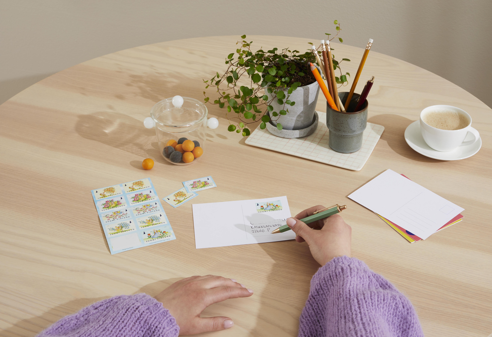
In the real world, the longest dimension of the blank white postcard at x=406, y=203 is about 16.1 cm.
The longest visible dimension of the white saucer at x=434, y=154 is 13.0 cm.
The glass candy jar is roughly 11.2 cm across.
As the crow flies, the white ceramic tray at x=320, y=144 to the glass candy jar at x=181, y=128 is 26.3 cm.
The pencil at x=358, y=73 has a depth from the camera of 101.2 cm.
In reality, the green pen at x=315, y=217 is 1.1 cm wide.
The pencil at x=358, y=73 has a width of 0.6 cm.
